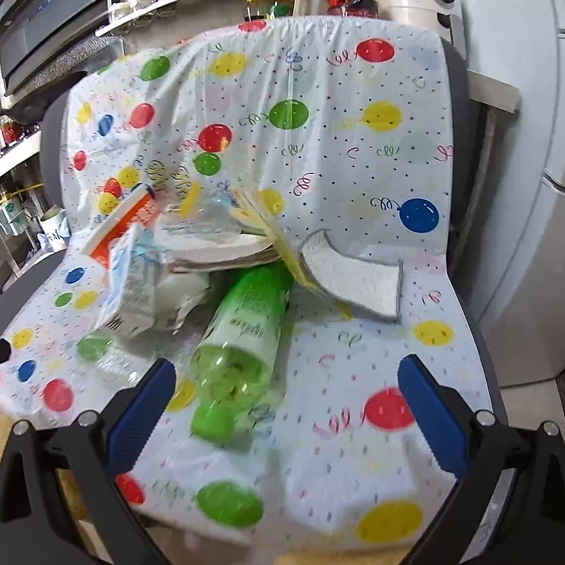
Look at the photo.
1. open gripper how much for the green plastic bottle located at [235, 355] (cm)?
6 cm
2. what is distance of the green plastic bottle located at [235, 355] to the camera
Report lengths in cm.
20 cm
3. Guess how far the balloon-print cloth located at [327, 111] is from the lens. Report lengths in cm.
30 cm
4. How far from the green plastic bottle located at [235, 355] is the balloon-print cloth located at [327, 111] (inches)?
12 in
